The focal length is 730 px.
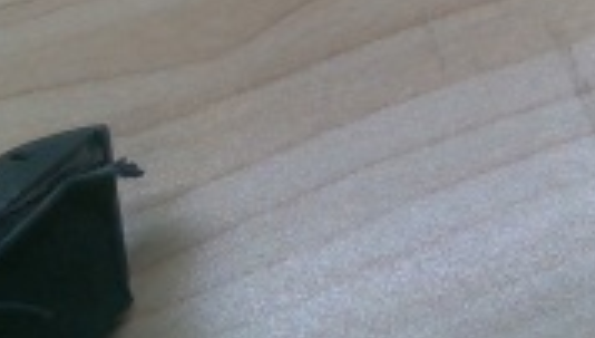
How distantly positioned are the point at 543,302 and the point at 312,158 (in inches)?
1.49

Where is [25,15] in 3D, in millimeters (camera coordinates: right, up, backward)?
(-43, 25, -121)

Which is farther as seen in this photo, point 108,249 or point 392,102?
point 392,102

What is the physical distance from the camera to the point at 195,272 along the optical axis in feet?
0.336

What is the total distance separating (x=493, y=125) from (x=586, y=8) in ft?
0.086

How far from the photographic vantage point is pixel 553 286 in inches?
3.73

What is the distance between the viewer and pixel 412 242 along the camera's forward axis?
100mm

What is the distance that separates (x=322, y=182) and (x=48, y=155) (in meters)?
0.038

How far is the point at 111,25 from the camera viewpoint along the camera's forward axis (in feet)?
0.390

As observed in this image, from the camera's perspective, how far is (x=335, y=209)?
0.337 feet

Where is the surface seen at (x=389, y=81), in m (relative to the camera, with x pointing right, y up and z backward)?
(0.014, 0.013, -0.109)

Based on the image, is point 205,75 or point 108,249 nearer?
point 108,249

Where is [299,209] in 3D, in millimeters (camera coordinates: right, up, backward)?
(1, -5, -104)

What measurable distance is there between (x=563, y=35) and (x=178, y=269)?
6.7cm

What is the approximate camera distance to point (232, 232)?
0.104 m

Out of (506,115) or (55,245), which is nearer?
(55,245)

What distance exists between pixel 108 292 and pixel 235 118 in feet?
0.101

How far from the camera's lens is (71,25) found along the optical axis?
12.0 centimetres

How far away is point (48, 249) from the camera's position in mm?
76

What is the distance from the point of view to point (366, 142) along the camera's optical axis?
0.106 m
